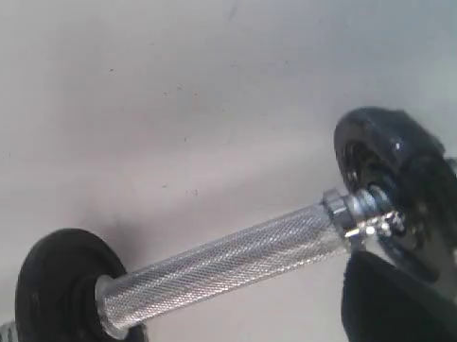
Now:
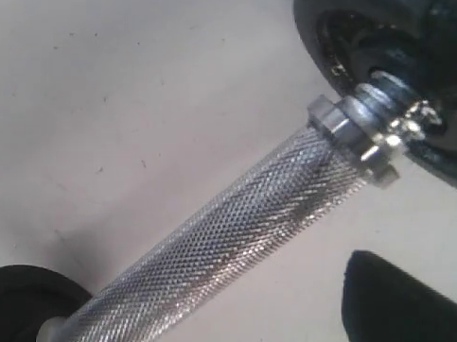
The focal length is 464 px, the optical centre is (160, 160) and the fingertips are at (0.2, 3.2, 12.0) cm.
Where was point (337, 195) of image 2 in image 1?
[324, 252]
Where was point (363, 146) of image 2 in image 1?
[350, 227]
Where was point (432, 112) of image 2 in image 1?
[399, 221]
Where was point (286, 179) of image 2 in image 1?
[296, 231]
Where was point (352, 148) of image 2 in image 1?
[343, 226]
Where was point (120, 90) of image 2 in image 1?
[197, 137]
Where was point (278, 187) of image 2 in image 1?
[289, 235]
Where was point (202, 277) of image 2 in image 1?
[221, 274]
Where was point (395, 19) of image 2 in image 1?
[388, 160]
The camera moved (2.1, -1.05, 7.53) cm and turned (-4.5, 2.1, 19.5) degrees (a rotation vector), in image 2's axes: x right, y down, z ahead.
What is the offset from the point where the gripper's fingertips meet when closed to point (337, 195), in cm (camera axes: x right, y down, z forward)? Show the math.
Match in image 1: (324, 252)
Lens distortion: small
Without the rotation = (324, 252) rotated by (4.5, -2.1, -19.5) degrees = (319, 159)
Disparity in y = 159 - 195 = -36 px
Pixels from centre = 159 - 160 = -1 px
Depth = (focal length * move down - pixels from centre * move ahead) / disparity = (464 * (-1.05) - (-1) * 7.53) / (-36) = (-487.2 - (-7.53)) / (-36) = -479.67 / (-36) = 13.3 cm
Right of the camera = (x - centre x) * depth / focal length = (337 - 160) * 13.3 / 464 = 5.1 cm
Down from the camera = (y - centre y) * depth / focal length = (195 - 160) * 13.3 / 464 = 1.0 cm
Offset = (right, down, depth) - fingertips = (5.1, 1.0, 13.3) - (0.2, 3.2, 12.0) = (4.9, -2.2, 1.3) cm
Between the fingers? no
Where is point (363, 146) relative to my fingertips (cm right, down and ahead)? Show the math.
Match in image 1: (350, 227)
Lens distortion: small
Without the rotation = (350, 227) rotated by (4.5, -2.1, -19.5) degrees = (335, 127)
Disparity in x = 335 - 363 = -28 px
Pixels from centre = 335 - 160 = 175 px
Depth = (focal length * move right - pixels from centre * move ahead) / disparity = (464 * 2.1 - 175 * 7.53) / (-28) = (974.4 - 1317.75) / (-28) = -343.35 / (-28) = 12.3 cm
Right of the camera = (x - centre x) * depth / focal length = (363 - 160) * 12.3 / 464 = 5.4 cm
Down from the camera = (y - centre y) * depth / focal length = (146 - 160) * 12.3 / 464 = -0.4 cm
Offset = (right, down, depth) - fingertips = (5.4, -0.4, 12.3) - (0.2, 3.2, 12.0) = (5.2, -3.6, 0.3) cm
Between the fingers? no
